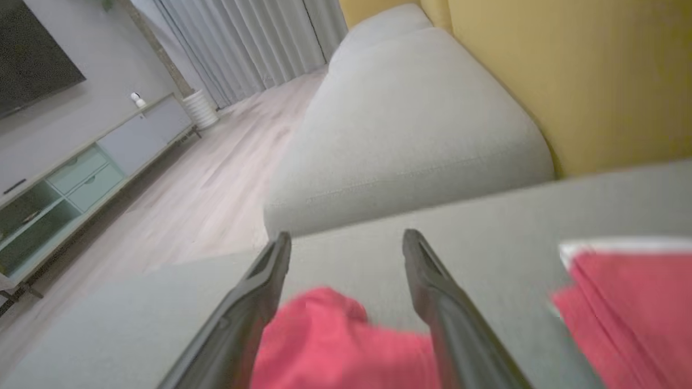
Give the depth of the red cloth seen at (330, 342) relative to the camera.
Roughly 7.1 inches from the viewpoint.
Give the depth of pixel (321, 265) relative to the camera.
Roughly 12.8 inches from the viewpoint.
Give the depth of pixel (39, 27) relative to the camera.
Roughly 76.6 inches from the viewpoint.
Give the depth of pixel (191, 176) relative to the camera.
Roughly 81.1 inches from the viewpoint.
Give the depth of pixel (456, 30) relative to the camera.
Roughly 45.5 inches from the viewpoint.
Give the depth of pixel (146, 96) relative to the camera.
Roughly 111.1 inches from the viewpoint.
